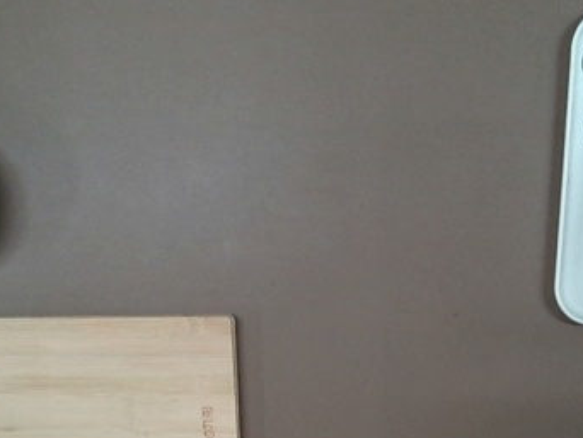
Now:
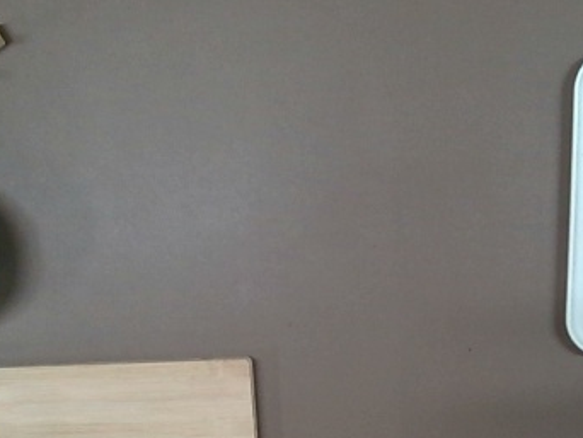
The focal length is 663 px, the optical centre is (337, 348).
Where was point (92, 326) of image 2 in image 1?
[75, 279]
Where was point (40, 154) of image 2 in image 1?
[25, 101]
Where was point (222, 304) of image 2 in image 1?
[206, 260]
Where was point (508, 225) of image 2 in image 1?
[499, 188]
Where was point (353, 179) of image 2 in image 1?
[342, 136]
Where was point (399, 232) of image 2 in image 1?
[387, 192]
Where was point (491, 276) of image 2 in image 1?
[480, 240]
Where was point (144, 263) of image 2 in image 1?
[128, 216]
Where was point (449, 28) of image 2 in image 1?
out of view
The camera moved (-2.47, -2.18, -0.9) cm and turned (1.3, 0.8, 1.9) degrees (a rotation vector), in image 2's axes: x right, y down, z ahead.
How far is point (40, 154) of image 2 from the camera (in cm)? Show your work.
Same point in image 1: (25, 101)
Lens distortion: small
Without the rotation = (25, 101) rotated by (-1.3, -0.8, -1.9) degrees = (8, 127)
Parallax in x = 8 − 40 = -32 px
Pixels from centre = 8 − 337 = -329 px
Depth = (focal length × move right − pixels from centre × move ahead) / parallax = (663 × (-2.47) − (-329) × (-0.9)) / (-32) = (-1637.61 − 296.1) / (-32) = -1933.71 / (-32) = 60.4 cm
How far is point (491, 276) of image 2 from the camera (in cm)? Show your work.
Same point in image 1: (480, 240)
Lens distortion: small
Without the rotation = (480, 240) rotated by (-1.3, -0.8, -1.9) degrees = (466, 251)
Parallax in x = 466 − 491 = -25 px
Pixels from centre = 466 − 337 = 129 px
Depth = (focal length × move right − pixels from centre × move ahead) / parallax = (663 × (-2.47) − 129 × (-0.9)) / (-25) = (-1637.61 − (-116.1)) / (-25) = -1521.51 / (-25) = 60.9 cm
